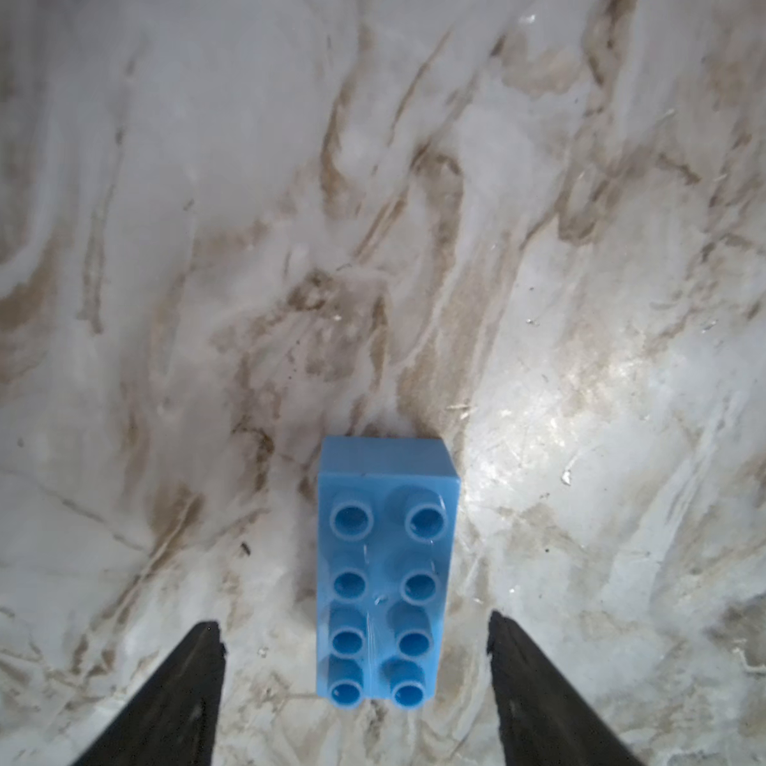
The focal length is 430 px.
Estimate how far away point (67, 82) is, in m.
0.09
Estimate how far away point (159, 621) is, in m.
0.13
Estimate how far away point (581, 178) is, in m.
0.09
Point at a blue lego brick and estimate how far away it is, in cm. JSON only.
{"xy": [387, 482], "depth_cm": 9.4}
